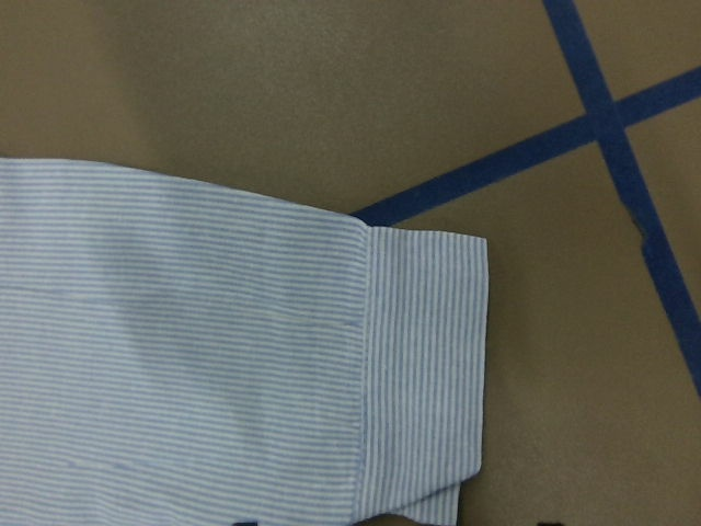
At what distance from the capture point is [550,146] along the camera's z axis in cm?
18.2

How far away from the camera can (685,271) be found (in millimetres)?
180

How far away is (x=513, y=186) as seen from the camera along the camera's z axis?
0.18 meters

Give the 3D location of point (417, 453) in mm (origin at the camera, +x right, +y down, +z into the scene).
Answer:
(23, 68, 180)

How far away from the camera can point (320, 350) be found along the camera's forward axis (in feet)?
0.61

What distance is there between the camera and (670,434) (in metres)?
0.18

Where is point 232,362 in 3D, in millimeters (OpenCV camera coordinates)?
(-45, 38, 189)

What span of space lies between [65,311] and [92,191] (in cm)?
4.8

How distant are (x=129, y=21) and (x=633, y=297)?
0.21m

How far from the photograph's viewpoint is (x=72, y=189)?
0.20 metres

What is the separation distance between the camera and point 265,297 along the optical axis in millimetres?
187

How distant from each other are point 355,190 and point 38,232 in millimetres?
124

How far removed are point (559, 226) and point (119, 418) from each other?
17.9 cm

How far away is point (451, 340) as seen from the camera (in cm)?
18.1

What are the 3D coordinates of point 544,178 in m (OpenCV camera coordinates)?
(0.070, -0.030, 0.183)

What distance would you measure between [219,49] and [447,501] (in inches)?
7.30

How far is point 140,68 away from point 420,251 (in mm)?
127

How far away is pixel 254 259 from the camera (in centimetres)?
18.6
